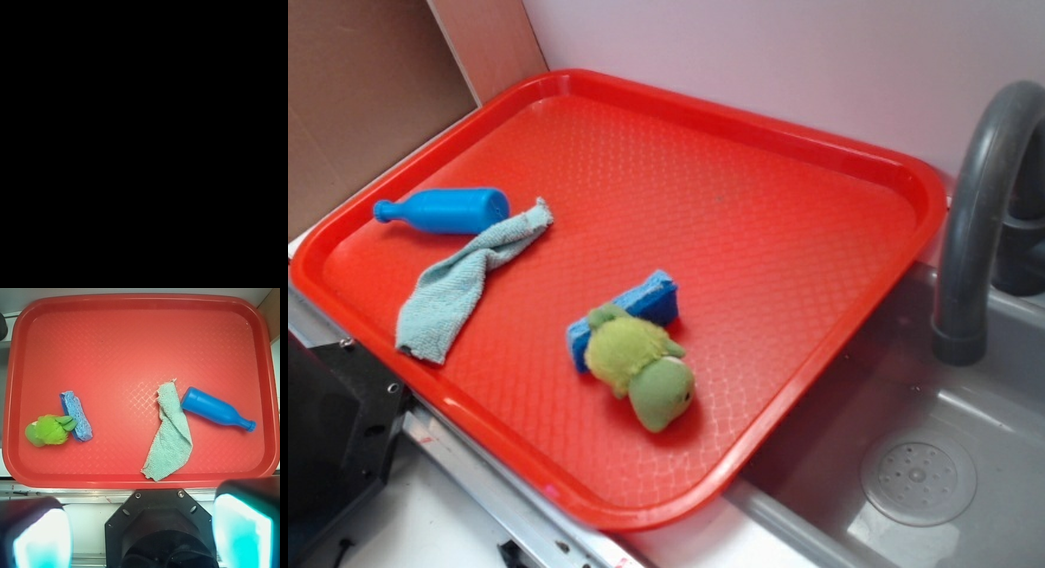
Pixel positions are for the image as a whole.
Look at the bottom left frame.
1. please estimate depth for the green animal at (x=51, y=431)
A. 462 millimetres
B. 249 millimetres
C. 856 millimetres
B
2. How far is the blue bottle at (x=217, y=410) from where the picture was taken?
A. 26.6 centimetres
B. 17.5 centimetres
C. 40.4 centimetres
A
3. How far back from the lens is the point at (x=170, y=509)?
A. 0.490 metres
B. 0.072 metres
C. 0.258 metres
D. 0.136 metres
C
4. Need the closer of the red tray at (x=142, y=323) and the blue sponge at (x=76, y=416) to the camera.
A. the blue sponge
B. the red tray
A
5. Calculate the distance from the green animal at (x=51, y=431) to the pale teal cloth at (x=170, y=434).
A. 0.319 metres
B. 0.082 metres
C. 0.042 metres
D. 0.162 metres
D
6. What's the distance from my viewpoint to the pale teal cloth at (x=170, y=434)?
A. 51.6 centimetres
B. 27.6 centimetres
B
